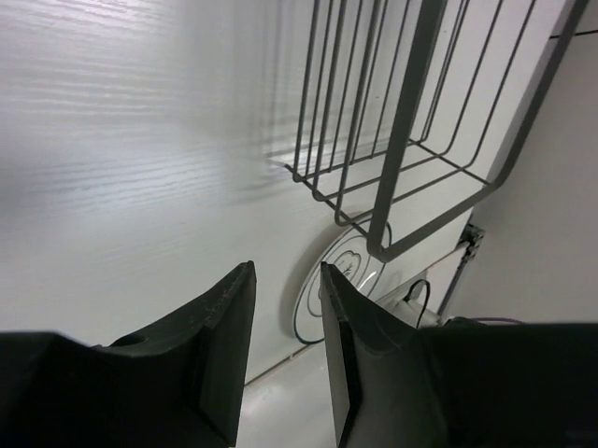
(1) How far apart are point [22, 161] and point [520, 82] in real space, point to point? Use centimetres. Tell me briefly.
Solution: Close to 70.7 cm.
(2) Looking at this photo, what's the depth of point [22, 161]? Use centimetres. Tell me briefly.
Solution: 16.9 cm, roughly.
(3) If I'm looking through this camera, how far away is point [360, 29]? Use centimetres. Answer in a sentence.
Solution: It's about 28.5 cm away.
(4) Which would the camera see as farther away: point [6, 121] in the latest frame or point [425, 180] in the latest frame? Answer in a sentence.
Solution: Point [425, 180] in the latest frame is the more distant one.
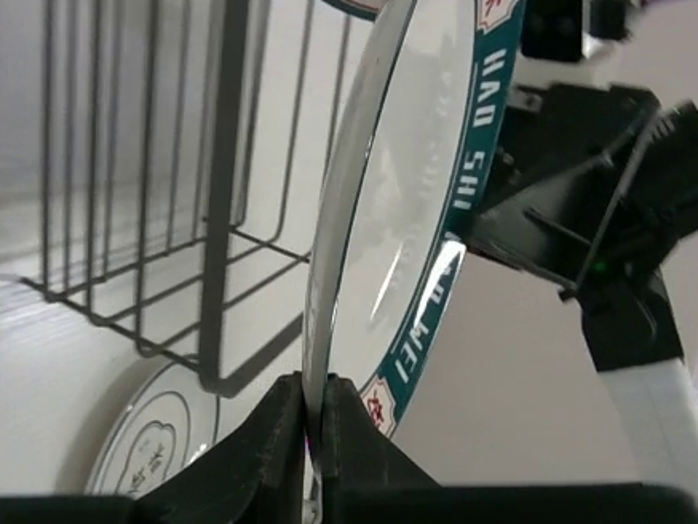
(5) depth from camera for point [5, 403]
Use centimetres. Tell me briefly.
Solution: Looks like 28.8 cm.
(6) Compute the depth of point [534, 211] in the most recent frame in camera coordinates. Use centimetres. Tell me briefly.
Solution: Estimated at 28.4 cm.
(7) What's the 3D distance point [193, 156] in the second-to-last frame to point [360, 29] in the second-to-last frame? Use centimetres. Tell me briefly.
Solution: Straight line: 16.7 cm.
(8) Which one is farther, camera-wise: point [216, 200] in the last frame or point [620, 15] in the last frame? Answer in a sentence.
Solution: That's point [216, 200] in the last frame.
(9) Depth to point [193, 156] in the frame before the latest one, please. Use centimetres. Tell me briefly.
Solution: About 23.4 cm.
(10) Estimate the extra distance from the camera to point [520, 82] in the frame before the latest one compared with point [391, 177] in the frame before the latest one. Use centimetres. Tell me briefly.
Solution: Roughly 42.7 cm farther from the camera.
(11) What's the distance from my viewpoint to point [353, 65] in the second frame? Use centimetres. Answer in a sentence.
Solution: It's 71.8 cm away.
